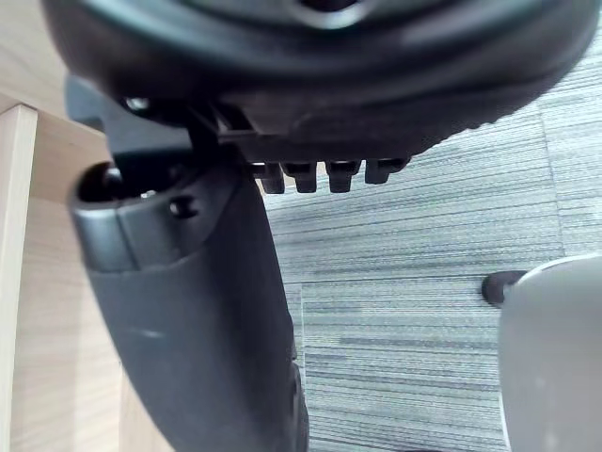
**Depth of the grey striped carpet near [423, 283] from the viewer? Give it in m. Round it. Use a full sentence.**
The camera depth at the grey striped carpet near [423, 283] is 0.52 metres.

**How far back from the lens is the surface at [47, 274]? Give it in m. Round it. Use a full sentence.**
In camera coordinates, the surface at [47, 274] has a depth of 0.56 metres.

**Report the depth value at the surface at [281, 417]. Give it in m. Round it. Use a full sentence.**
The surface at [281, 417] appears at a camera distance of 0.08 metres.

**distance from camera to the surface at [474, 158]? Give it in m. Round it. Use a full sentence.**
The estimated depth of the surface at [474, 158] from the camera is 0.51 metres.

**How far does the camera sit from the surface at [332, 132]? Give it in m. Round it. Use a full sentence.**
The surface at [332, 132] sits 0.06 metres from the camera.

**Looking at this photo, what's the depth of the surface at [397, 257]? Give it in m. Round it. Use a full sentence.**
By my estimate, the surface at [397, 257] is 0.54 metres from the camera.

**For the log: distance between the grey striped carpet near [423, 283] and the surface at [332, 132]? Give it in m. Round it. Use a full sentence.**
The distance of the grey striped carpet near [423, 283] from the surface at [332, 132] is about 0.52 metres.

